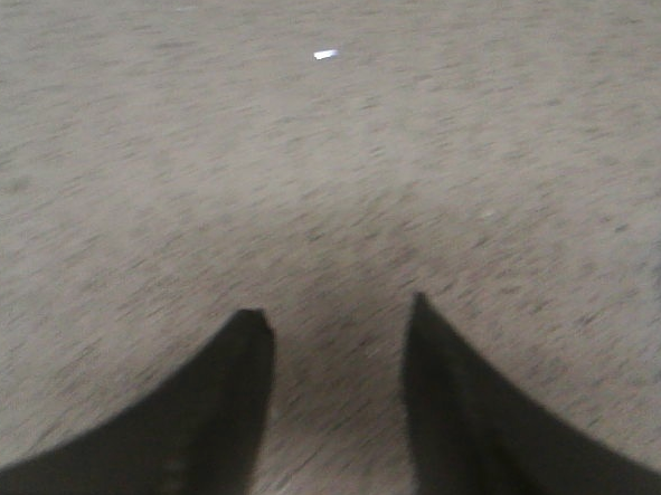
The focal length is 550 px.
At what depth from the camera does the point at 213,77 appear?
0.879 feet

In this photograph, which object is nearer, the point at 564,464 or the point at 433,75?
the point at 564,464

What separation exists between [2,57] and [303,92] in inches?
5.85

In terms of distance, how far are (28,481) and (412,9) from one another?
0.893 ft

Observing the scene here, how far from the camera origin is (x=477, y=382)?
88 millimetres

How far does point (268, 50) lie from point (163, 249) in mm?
112

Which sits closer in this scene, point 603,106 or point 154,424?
point 154,424

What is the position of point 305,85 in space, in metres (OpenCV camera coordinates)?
(-0.012, -0.080, 0.266)

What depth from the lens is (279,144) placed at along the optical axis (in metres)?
0.257

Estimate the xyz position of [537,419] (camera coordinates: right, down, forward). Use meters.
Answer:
(0.029, 0.024, 0.078)

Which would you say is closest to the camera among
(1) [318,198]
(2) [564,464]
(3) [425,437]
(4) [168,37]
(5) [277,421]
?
(2) [564,464]

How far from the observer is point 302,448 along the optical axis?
221 mm

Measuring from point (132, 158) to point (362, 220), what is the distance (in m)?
0.111

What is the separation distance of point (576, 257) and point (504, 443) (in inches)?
7.57

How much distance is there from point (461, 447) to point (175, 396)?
4.4 centimetres

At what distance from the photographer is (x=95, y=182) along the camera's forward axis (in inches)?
9.93

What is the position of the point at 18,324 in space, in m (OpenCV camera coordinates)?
(-0.130, 0.032, 0.235)

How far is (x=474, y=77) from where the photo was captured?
0.877 ft

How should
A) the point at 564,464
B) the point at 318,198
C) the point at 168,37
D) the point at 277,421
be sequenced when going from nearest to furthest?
the point at 564,464 → the point at 277,421 → the point at 318,198 → the point at 168,37

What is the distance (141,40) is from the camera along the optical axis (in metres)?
0.273

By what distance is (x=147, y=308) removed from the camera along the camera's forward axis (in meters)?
0.236

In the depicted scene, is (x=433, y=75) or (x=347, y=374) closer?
(x=347, y=374)

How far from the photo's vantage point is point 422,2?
11.01 inches
